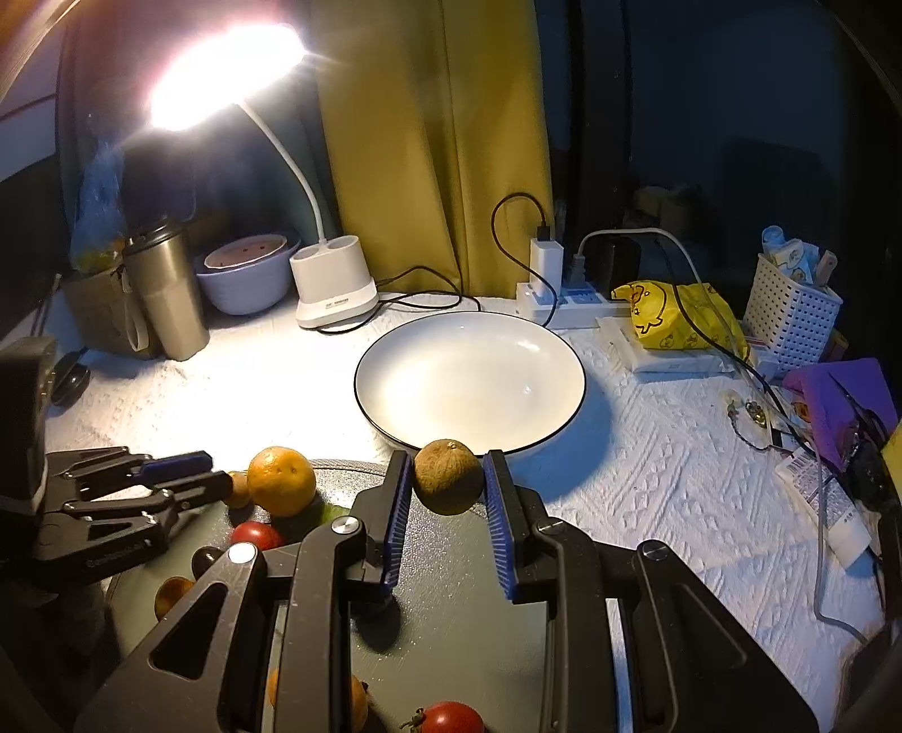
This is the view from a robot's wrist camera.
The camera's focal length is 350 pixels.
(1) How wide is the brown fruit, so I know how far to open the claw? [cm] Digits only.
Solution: 2.3
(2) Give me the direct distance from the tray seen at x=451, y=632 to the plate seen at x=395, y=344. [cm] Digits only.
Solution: 23.7
